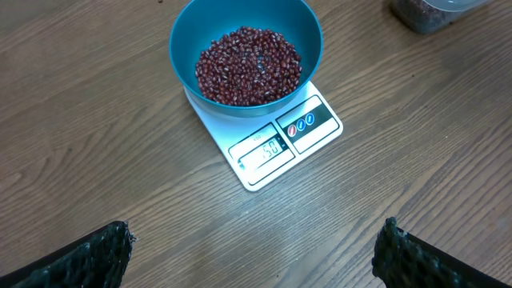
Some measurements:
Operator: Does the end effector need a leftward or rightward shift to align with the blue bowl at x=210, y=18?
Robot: left
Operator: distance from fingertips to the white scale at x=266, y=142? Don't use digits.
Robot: nine inches
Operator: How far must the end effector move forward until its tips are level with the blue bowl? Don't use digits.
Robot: twelve inches
